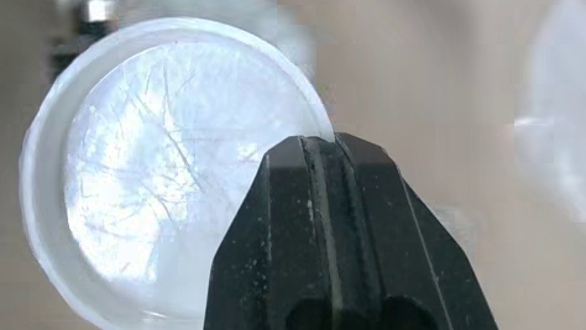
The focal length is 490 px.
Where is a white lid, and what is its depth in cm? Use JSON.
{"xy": [148, 140], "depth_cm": 11.2}
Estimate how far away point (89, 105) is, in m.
0.11
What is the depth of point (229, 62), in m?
0.11
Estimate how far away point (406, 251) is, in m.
0.06
